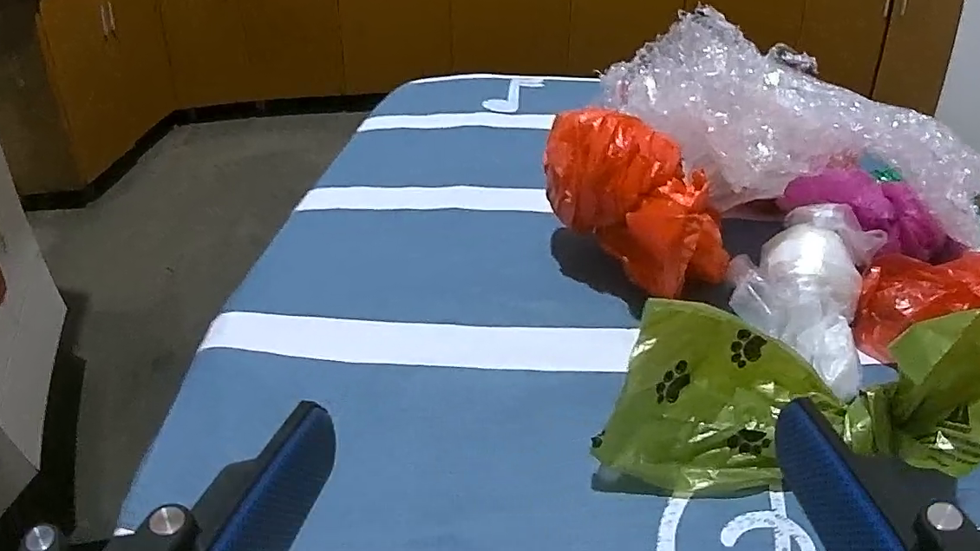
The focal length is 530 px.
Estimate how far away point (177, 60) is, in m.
1.499
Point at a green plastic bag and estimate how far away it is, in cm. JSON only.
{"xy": [949, 407], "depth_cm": 14.9}
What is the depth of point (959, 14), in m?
1.465
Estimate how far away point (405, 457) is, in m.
0.189
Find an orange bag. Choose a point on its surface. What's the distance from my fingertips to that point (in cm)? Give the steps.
Where the fingertips would meet: pixel (558, 399), depth ~ 13.1 cm
Orange bag: pixel (616, 184), depth ~ 24.5 cm
Ahead = object depth - fingertip depth = 24.5 - 13.1 = 11.4 cm
Right of the fingertips ~ 2.6 cm
Down from the fingertips ~ -7.0 cm
Total distance = sqrt(ahead**2 + right**2 + down**2) = sqrt(11.4**2 + 2.6**2 + (-7.0)**2) = 13.6 cm
